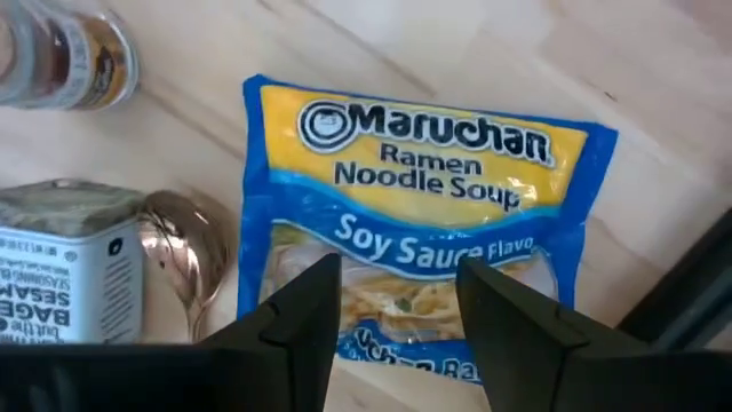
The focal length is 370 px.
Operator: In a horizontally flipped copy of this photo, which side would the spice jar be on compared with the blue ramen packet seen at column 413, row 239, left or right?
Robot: right
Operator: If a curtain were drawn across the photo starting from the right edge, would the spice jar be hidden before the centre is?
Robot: no
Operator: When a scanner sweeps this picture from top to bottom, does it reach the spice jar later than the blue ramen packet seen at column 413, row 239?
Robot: no
